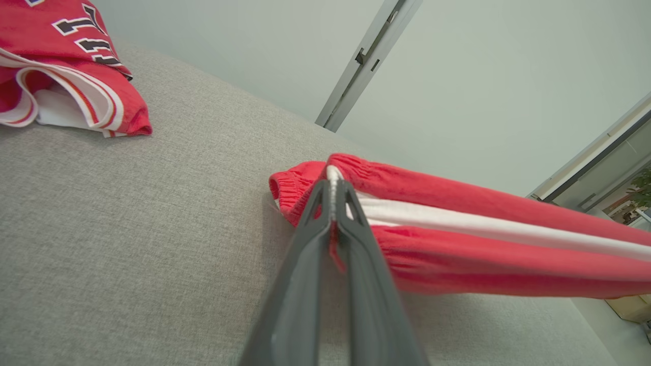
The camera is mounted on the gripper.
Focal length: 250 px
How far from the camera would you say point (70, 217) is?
150 mm

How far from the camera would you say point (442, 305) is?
265 mm

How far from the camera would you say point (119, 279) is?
143 mm

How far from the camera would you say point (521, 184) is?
1049 mm

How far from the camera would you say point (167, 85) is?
304 mm

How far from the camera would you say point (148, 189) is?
190 mm

